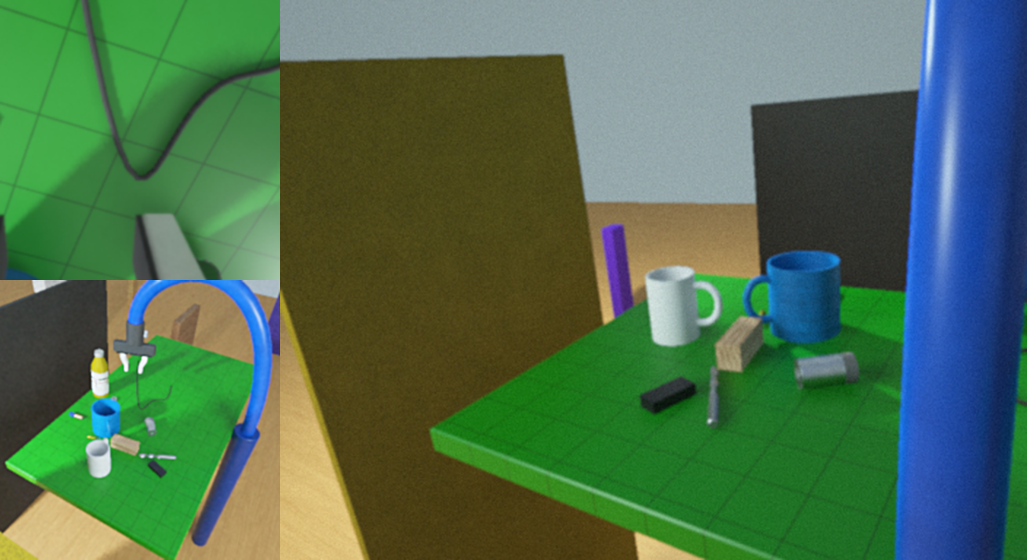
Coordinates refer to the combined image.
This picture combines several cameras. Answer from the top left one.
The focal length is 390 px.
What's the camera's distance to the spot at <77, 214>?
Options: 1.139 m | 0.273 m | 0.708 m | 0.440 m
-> 0.273 m
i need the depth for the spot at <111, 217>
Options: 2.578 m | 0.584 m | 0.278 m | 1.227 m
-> 0.278 m
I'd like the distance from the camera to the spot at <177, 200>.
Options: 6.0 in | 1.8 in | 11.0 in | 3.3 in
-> 11.0 in
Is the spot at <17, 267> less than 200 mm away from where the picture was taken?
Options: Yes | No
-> No
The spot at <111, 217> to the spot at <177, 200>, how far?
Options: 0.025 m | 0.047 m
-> 0.047 m
